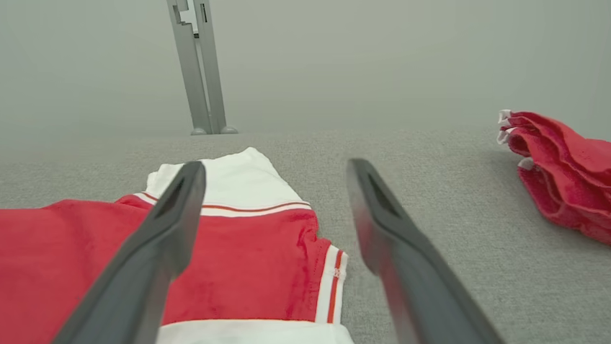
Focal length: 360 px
The distance from the camera to the surface at (x=192, y=180) is ninety-six millimetres.
From the surface at (x=522, y=201) to the surface at (x=493, y=144) it is one hundred ten millimetres.
The distance of the surface at (x=192, y=180) from the surface at (x=241, y=151) is about three hundred twenty-seven millimetres.
Of the surface at (x=522, y=201) and the surface at (x=493, y=144), nearest the camera position is the surface at (x=522, y=201).
Relative to the camera, the surface at (x=241, y=151) sits at a depth of four hundred nineteen millimetres.
The estimated distance from the surface at (x=234, y=73) to the surface at (x=148, y=337) is seven hundred four millimetres.
Seen from the camera, of the surface at (x=555, y=106) and the surface at (x=148, y=337) the further one is the surface at (x=555, y=106).
